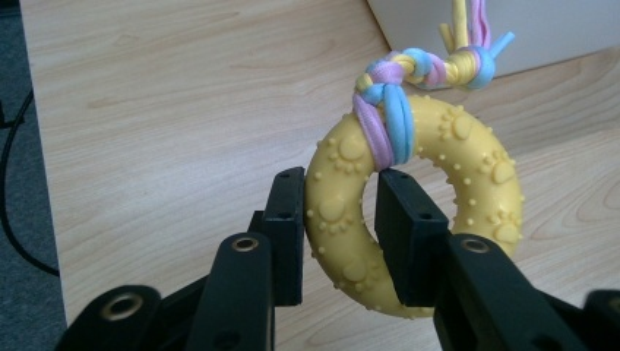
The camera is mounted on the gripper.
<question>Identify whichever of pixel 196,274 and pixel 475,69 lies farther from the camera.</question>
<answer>pixel 196,274</answer>
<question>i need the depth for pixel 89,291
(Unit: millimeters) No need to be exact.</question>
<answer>approx. 207 millimeters</answer>
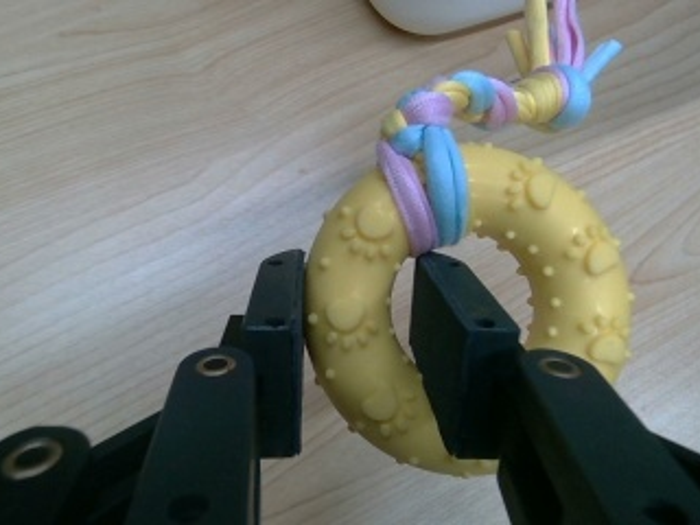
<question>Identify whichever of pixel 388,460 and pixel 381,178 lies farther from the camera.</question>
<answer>pixel 388,460</answer>
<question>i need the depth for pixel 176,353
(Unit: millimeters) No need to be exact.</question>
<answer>approx. 177 millimeters</answer>
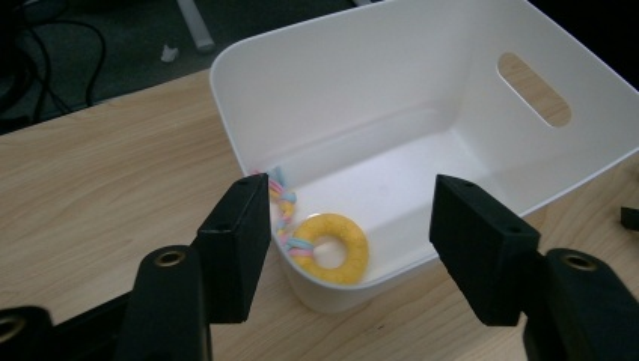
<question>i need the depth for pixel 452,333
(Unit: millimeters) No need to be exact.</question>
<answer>approx. 280 millimeters</answer>
